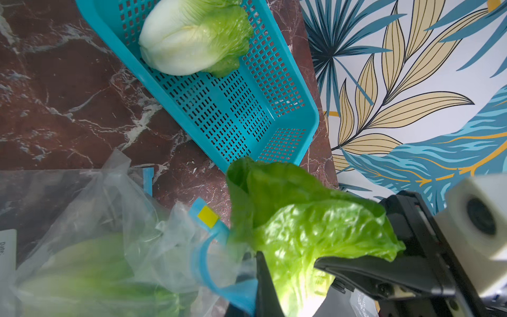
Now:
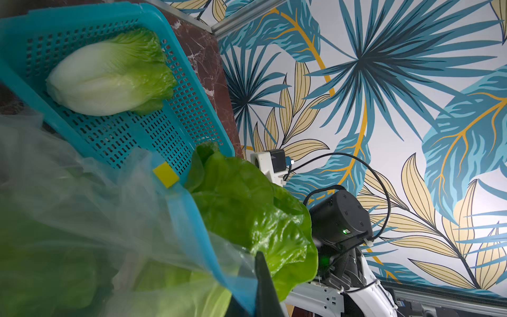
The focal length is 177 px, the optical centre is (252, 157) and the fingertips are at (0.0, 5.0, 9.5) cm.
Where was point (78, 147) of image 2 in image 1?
[170, 111]
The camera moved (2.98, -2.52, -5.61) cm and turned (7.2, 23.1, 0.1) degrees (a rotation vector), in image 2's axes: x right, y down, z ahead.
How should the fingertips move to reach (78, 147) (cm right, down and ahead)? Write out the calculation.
Match in image 1: (170, 111)
Lens distortion: small, but non-square pixels can throw off triangulation
Depth ≈ 21.4 cm
Right of the camera = (x - centre x) × depth / focal length = (78 - 252) × 21.4 / 177 = -21.0 cm
Down from the camera = (y - centre y) × depth / focal length = (147 - 157) × 21.4 / 177 = -1.2 cm
Offset = (right, down, depth) - fingertips = (-21.0, -1.2, 21.4) - (0.0, 5.0, 9.5) = (-21.0, -6.2, 11.9) cm
Between the fingers? no
